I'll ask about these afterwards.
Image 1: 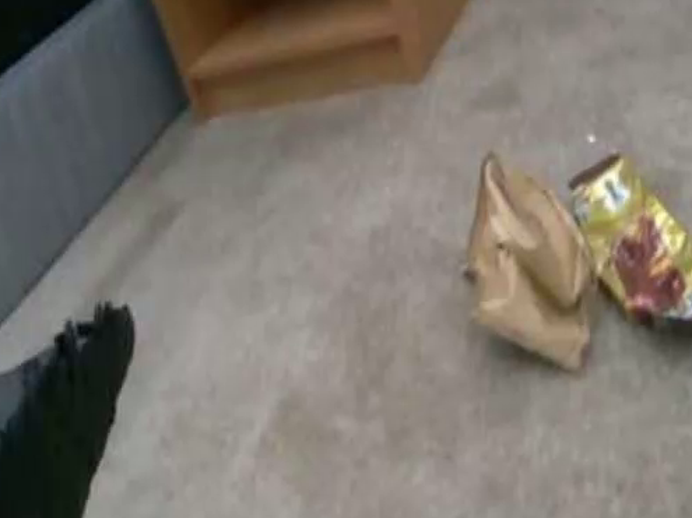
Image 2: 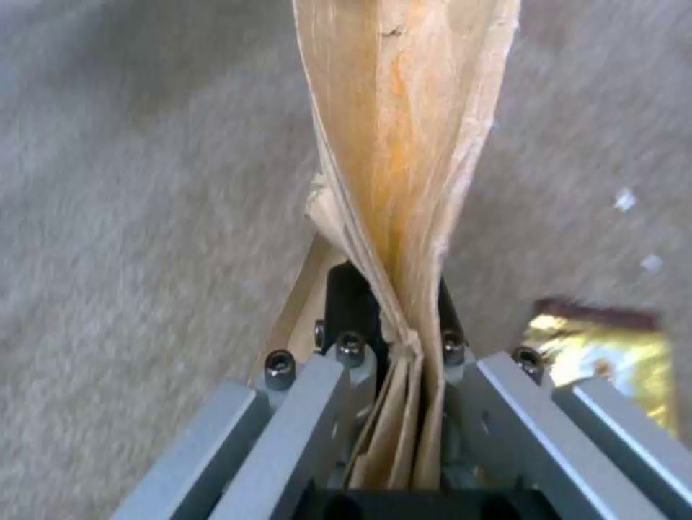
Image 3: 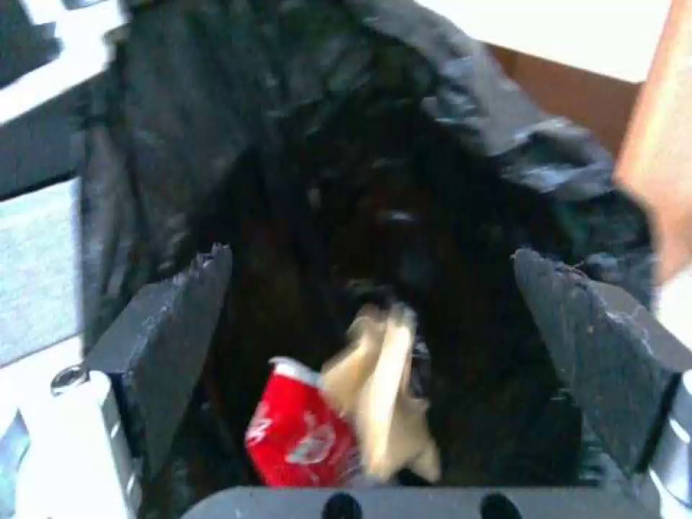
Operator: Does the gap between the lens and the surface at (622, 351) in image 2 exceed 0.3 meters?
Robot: no
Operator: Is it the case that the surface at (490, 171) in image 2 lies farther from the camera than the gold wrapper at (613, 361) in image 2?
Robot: yes
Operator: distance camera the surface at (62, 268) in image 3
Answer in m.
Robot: 0.532 meters, roughly.
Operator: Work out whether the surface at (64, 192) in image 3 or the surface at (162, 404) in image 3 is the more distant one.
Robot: That would be the surface at (64, 192) in image 3.
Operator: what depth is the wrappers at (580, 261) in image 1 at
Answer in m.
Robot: 0.488 meters, roughly.
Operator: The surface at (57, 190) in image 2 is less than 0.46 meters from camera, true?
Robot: yes
